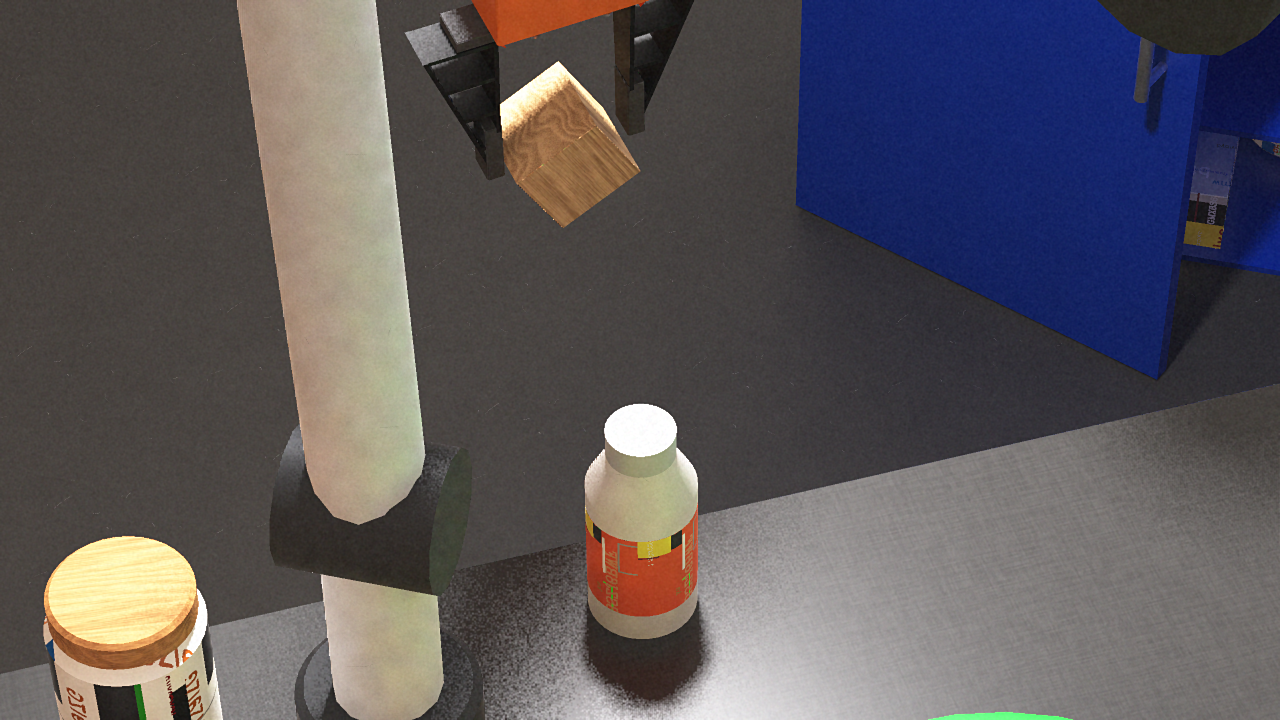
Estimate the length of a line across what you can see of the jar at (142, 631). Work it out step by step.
Real size ≈ 6.3 cm
Opposite edges: (46, 646), (208, 622)
Size in the image = √((208 − 46)² + (646 − 622)²) = 164 px
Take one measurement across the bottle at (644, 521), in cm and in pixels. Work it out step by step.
Real size ≈ 4.7 cm
Opposite edges: (585, 521), (697, 521)
Size in the image = 697 − 585 = 112 px
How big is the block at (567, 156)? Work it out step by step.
Real size ≈ 6.2 cm
Opposite edges: (519, 91), (600, 200)
Size in the image = √((600 − 519)² + (200 − 91)²) = 136 px
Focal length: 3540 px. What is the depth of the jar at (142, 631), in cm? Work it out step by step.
Depth = focal length × real size ÷ size in the image = 3540 × 6.3 ÷ 164 = 136.0 cm
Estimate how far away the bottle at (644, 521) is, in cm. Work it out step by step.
Depth = focal length × real size ÷ size in the image = 3540 × 4.7 ÷ 112 = 148.6 cm
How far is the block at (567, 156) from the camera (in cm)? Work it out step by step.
Depth = focal length × real size ÷ size in the image = 3540 × 6.2 ÷ 136 = 161.4 cm
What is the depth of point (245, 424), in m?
2.78
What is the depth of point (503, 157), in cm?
160.1
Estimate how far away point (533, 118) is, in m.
1.61
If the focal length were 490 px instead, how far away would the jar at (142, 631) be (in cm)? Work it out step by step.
Depth = focal length × real size ÷ size in the image = 490 × 6.3 ÷ 164 = 18.8 cm
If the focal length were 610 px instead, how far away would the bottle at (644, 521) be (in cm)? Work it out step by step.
Depth = focal length × real size ÷ size in the image = 610 × 4.7 ÷ 112 = 25.6 cm
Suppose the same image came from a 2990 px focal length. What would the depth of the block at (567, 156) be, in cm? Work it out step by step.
Depth = focal length × real size ÷ size in the image = 2990 × 6.2 ÷ 136 = 136.3 cm
